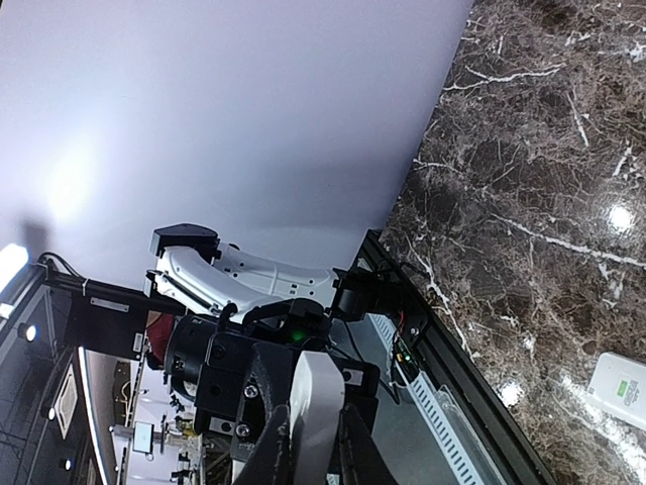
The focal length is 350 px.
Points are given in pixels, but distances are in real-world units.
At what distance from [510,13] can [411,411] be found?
0.703 metres

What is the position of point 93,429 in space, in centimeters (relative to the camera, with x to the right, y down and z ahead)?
(-309.5, 261.6, 369.1)

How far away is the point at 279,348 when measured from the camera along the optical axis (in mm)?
167

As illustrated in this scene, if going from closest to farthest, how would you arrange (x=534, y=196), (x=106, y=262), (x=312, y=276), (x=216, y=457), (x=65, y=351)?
(x=534, y=196), (x=312, y=276), (x=106, y=262), (x=216, y=457), (x=65, y=351)

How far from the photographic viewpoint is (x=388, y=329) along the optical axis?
0.633 meters

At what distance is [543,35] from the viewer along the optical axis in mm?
376

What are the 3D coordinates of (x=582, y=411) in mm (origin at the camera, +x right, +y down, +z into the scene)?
(280, 175, 254)

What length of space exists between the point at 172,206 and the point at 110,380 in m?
4.799

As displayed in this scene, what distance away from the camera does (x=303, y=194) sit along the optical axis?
71.3 cm

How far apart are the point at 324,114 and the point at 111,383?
16.643ft

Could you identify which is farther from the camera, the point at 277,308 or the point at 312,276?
the point at 312,276

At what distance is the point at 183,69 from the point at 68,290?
55.9 centimetres

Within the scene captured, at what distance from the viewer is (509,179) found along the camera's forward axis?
1.413 ft

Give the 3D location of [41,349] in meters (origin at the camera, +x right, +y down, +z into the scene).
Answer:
(-3.493, 1.355, 3.352)

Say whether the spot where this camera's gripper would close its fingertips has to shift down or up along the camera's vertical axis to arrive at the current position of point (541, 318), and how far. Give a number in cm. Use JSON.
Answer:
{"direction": "down", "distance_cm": 3.6}

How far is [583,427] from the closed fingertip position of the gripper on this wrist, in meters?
0.346

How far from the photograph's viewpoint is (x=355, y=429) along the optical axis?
0.074 m

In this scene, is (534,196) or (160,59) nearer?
(534,196)

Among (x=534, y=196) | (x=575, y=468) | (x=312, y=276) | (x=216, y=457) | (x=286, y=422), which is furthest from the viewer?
(x=216, y=457)

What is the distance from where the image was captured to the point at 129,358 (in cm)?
80.4

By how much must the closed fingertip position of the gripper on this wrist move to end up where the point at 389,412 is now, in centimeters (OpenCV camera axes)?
(13.5, 25.2, 46.8)

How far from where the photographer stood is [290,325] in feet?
0.995

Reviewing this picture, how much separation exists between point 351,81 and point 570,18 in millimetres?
418

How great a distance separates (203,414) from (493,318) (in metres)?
0.383

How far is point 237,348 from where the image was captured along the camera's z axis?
17.6 centimetres

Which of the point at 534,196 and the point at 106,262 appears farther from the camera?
the point at 106,262

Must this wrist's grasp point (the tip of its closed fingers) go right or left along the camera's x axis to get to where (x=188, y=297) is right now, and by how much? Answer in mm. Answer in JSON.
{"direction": "left", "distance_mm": 149}
